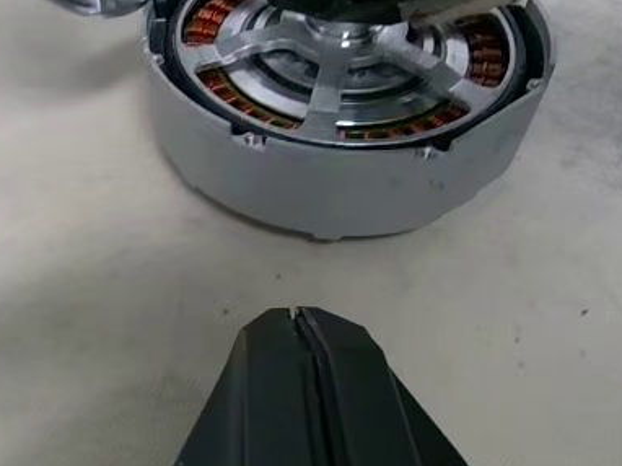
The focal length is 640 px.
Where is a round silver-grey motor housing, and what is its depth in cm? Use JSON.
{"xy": [324, 129], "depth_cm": 13.0}
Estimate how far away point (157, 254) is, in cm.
14.1
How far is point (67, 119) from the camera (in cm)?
17.1
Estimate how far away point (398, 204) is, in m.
0.132
